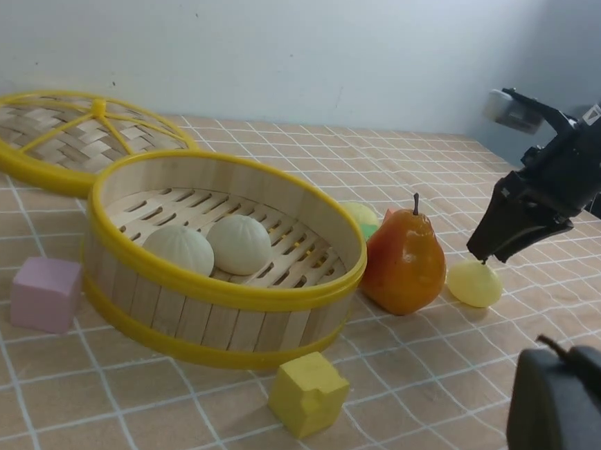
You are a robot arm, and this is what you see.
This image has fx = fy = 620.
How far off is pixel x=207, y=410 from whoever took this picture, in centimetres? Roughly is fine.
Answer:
40
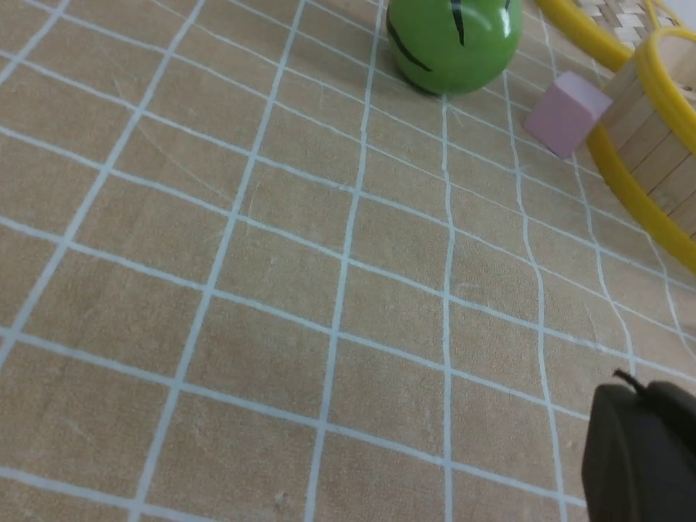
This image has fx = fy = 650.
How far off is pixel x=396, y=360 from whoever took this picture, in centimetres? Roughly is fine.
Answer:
25
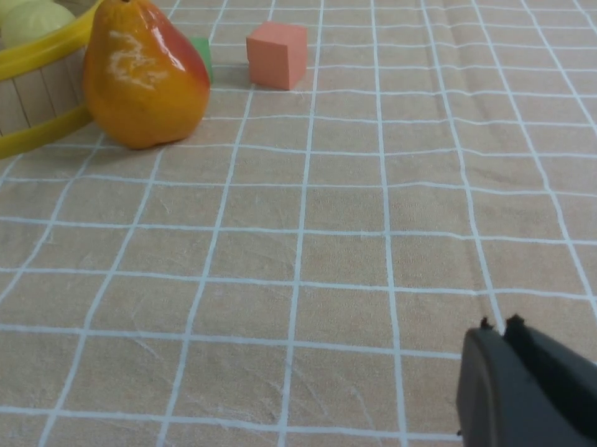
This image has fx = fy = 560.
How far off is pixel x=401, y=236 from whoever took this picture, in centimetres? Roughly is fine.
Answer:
32
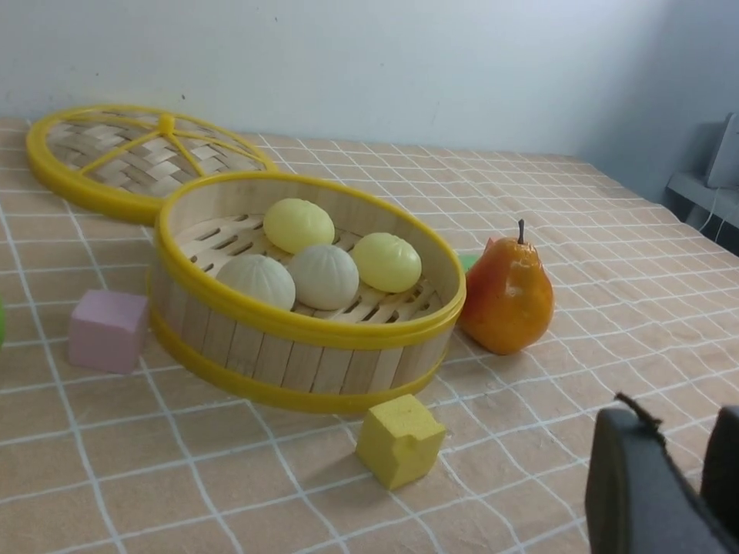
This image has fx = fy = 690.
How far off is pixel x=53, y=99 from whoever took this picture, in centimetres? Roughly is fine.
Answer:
70
